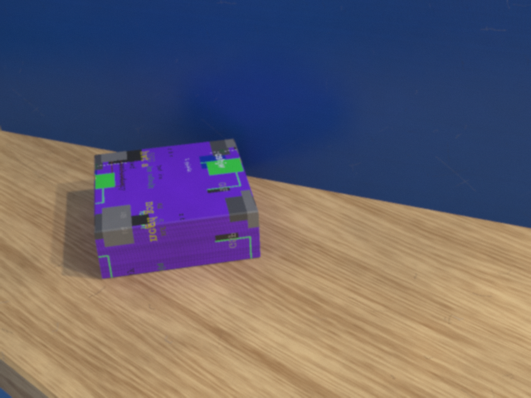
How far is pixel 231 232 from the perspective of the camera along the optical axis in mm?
424

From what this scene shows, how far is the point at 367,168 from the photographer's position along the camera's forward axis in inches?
18.79

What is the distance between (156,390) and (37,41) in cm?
28.6

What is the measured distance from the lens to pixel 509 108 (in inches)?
16.62

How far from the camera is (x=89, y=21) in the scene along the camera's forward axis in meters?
0.50

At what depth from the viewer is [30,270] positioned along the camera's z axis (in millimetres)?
434

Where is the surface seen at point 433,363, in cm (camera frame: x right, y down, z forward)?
(7.9, 7.8, 36.1)

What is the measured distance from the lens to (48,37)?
0.53m

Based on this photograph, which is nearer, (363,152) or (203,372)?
(203,372)

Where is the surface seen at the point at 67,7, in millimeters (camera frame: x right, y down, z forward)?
(-130, -126, 506)

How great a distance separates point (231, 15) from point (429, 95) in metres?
0.13

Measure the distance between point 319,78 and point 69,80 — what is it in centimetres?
18.7

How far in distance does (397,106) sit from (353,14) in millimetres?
60

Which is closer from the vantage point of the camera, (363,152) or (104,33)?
(363,152)

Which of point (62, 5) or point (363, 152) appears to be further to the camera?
point (62, 5)

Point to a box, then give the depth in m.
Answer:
(172, 208), 0.425 m

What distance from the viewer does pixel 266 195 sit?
495 millimetres

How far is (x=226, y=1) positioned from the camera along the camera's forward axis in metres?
0.46
